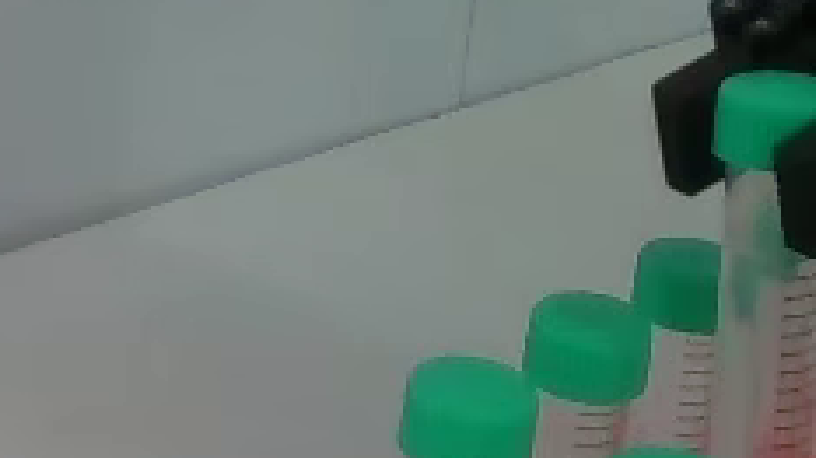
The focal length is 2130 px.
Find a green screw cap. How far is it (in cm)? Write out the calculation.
Pixel: (471, 407)
Edges: (400, 419), (534, 419)
Apparent size = 534 - 400 = 134 px
True size ≈ 2.0 cm
Depth = focal length × true size / apparent size = 2130 × 2.0 / 134 = 31.8 cm
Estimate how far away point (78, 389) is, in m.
0.553
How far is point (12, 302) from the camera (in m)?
0.598
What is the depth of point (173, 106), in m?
0.672
